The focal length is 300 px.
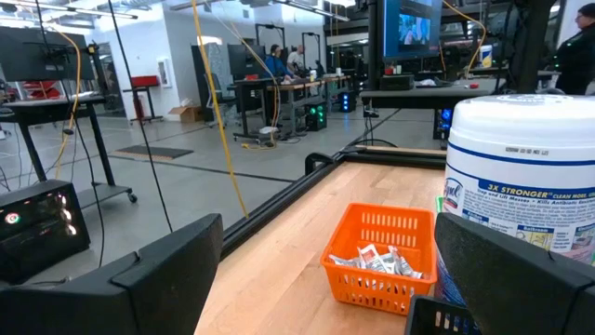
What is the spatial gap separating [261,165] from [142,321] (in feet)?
9.28

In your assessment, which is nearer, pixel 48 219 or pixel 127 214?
pixel 48 219

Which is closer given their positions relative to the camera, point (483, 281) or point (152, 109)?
point (483, 281)

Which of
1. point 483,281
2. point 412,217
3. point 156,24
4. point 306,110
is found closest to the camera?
point 483,281

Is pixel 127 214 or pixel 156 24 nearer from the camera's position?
pixel 127 214

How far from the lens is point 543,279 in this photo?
0.210 feet

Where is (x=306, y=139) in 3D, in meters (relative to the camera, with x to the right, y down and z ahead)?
(0.077, -0.391, 3.723)

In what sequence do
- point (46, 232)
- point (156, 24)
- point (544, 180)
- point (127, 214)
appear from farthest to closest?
point (156, 24)
point (127, 214)
point (46, 232)
point (544, 180)

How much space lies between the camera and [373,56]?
82.6 cm

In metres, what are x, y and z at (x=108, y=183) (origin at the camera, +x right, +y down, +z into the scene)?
(-1.530, 0.103, 2.383)

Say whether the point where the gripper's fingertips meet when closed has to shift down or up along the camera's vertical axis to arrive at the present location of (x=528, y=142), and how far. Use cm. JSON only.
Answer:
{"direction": "up", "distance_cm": 3.5}

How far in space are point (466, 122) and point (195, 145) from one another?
382.9cm

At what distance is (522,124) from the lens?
17.4 cm

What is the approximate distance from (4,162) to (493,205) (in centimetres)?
460.9

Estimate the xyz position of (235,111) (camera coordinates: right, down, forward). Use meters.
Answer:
(-0.974, -0.902, 4.555)

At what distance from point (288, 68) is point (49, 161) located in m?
2.99

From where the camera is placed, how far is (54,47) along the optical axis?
54.05 inches

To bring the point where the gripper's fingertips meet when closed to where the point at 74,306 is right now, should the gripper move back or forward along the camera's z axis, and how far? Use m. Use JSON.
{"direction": "back", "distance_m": 0.062}

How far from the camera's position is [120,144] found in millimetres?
3924

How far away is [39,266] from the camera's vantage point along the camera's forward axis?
1.58 metres

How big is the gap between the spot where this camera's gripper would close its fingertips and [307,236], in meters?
0.36

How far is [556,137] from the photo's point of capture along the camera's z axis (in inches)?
6.54

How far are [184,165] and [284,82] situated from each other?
5.270 feet

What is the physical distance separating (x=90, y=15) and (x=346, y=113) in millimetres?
4136

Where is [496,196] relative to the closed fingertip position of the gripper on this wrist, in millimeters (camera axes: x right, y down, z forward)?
(114, -3, 79)

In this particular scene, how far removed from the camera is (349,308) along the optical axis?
31.9 cm

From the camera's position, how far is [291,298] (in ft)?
1.11
